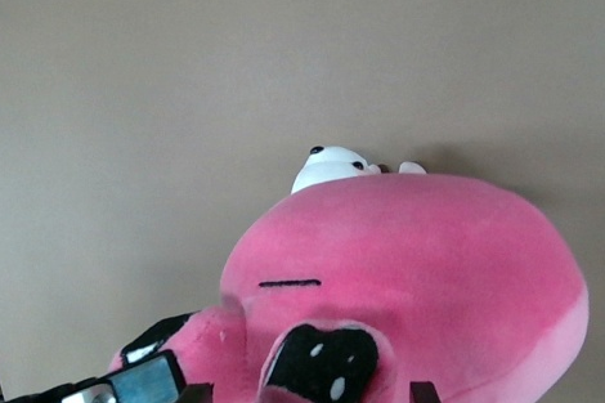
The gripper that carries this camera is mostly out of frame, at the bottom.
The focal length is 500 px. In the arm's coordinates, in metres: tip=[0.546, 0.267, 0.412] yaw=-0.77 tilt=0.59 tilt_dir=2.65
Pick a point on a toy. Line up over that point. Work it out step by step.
Toy: pixel (417, 259)
Spot straight below the gripper: (310, 402)
Error right in the picture ≈ 0.003 m
Error up in the picture ≈ 0.026 m
Picture right, in the arm's axes = (cos(yaw), sin(yaw)) = (cos(-0.77), sin(-0.77)) = (0.718, -0.696)
Picture up, in the arm's axes = (-sin(yaw), cos(yaw)) = (0.696, 0.718)
Move = error right × picture right + error up × picture up = 0.003 × (0.718, -0.696) + 0.026 × (0.696, 0.718) = (0.020, 0.017) m
Target = tip + move = (0.546, 0.267) + (0.020, 0.017) = (0.566, 0.284) m
Length of the move = √(0.020² + 0.017²) = 0.026 m
Already lined up (within 0.02 m)? 0.026 ≥ 0.02, so no
